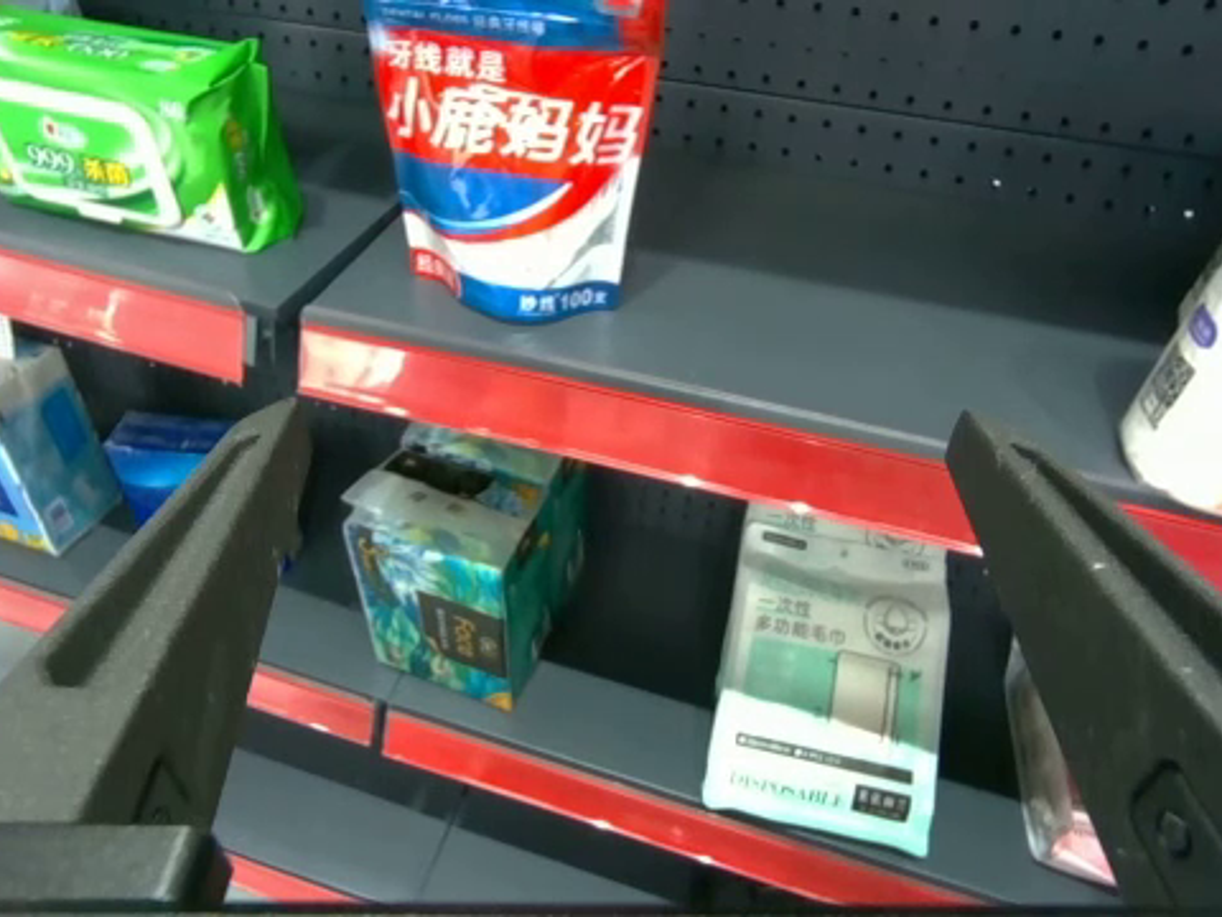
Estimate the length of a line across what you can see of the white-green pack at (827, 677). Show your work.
Real span: about 16.9 cm
Edges: (722, 660), (943, 697)
Span in the image = sqrt((943 - 722)^2 + (697 - 660)^2) = 224 px
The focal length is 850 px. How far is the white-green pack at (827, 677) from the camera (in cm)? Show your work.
Depth = focal length * real span / span in the image = 850 * 16.9 / 224 = 64.1 cm
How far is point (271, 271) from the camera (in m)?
0.46
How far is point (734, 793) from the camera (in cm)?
62.3
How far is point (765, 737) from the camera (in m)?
0.64
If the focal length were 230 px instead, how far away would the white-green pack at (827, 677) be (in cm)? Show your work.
Depth = focal length * real span / span in the image = 230 * 16.9 / 224 = 17.4 cm
